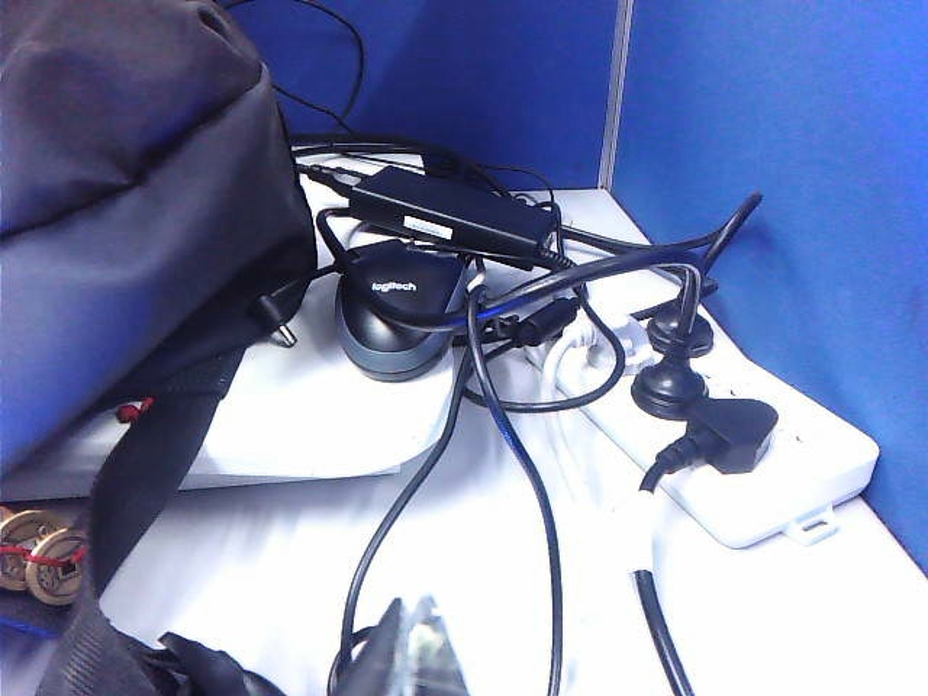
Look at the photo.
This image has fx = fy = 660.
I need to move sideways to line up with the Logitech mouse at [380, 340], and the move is 1.4 inches left.
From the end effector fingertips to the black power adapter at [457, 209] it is 13.2 inches.
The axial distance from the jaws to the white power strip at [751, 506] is 6.2 inches.
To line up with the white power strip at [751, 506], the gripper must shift right.
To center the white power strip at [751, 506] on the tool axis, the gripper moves 5.2 inches right and 5.3 inches down.
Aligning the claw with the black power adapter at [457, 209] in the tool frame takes 0.3 inches left and 2.3 inches down.
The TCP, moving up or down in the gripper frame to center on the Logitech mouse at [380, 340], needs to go 2.7 inches down.
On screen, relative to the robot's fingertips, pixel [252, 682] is lower.
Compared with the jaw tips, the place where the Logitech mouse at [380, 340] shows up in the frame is higher.
